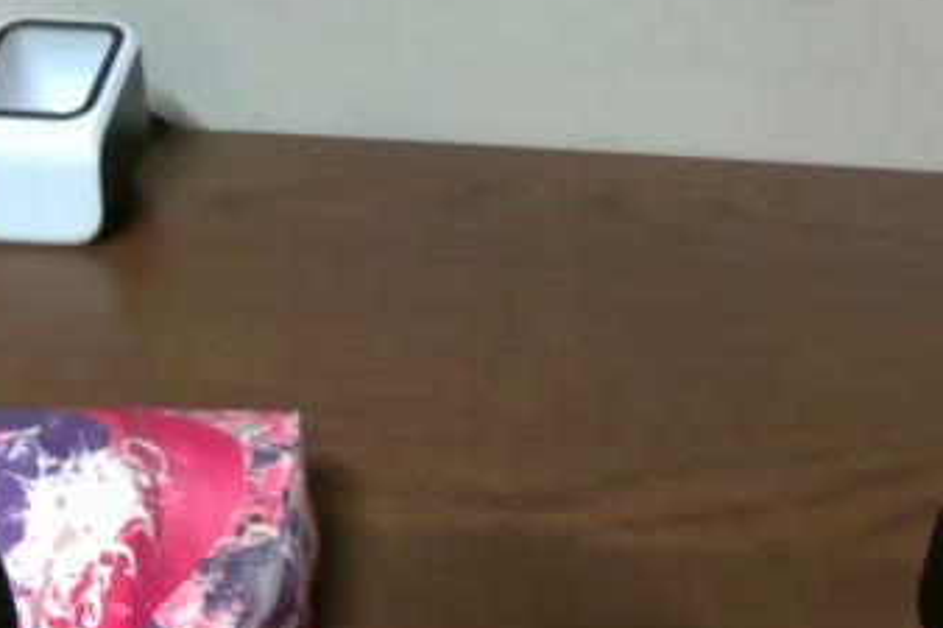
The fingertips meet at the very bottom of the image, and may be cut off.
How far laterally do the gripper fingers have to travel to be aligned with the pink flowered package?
8.1 centimeters left
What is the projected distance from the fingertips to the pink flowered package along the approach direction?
11.8 centimeters
